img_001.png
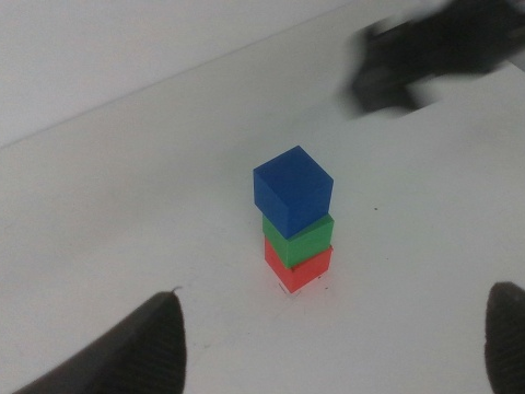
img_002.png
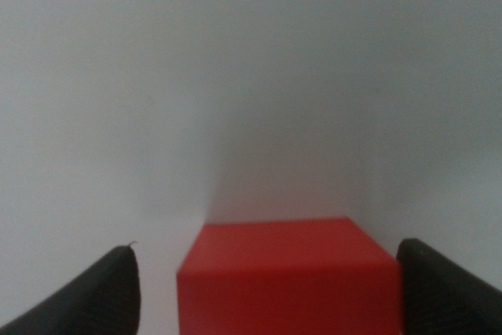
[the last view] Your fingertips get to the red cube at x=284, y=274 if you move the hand 0.4 cm right, 0.9 cm up and 1.2 cm back.
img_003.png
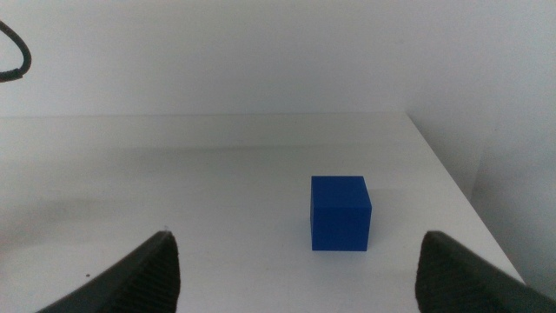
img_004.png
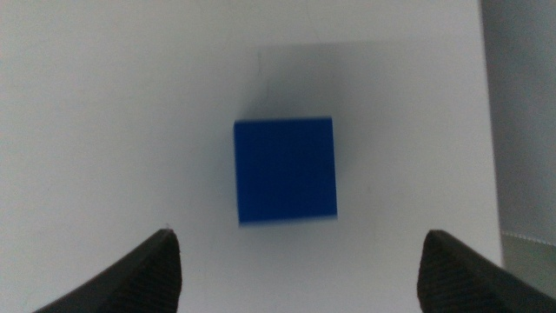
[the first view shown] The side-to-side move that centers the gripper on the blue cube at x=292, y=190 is 2.5 cm left.
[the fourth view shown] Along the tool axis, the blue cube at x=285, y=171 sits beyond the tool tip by 9.9 cm.
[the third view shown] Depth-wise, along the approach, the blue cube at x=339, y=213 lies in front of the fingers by 19.6 cm.
